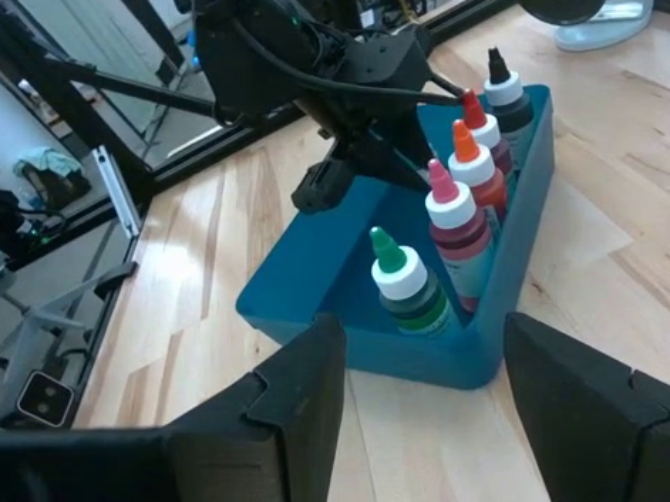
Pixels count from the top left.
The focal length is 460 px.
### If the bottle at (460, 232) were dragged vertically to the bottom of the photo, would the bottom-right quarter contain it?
yes

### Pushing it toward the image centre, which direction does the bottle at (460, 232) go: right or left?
left

